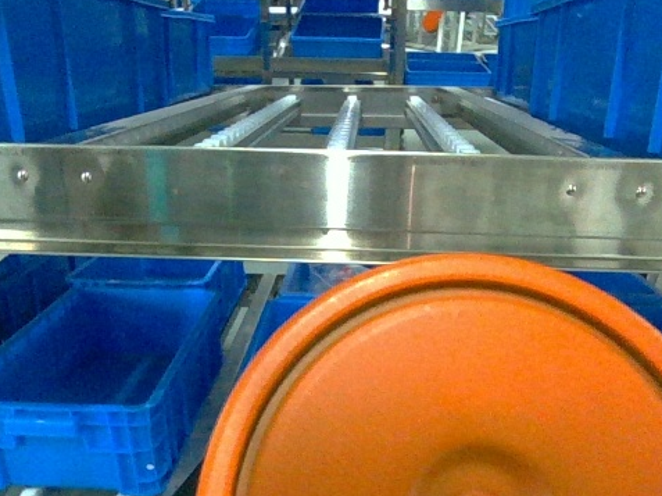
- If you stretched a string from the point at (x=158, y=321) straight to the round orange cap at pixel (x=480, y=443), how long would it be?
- 115.7cm
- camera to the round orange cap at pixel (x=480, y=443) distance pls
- 13.2cm
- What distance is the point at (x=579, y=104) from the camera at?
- 69.2cm
